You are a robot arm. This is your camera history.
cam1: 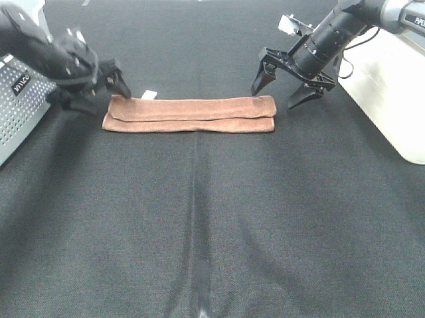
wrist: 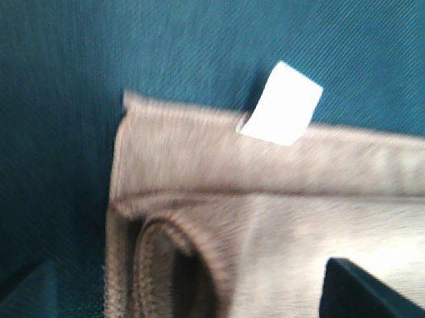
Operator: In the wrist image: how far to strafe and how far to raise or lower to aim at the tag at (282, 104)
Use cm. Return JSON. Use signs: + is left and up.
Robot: {"left_cm": -4.4, "up_cm": 3.8}
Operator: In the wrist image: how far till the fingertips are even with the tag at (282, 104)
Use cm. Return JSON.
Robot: {"result_cm": 8.6}
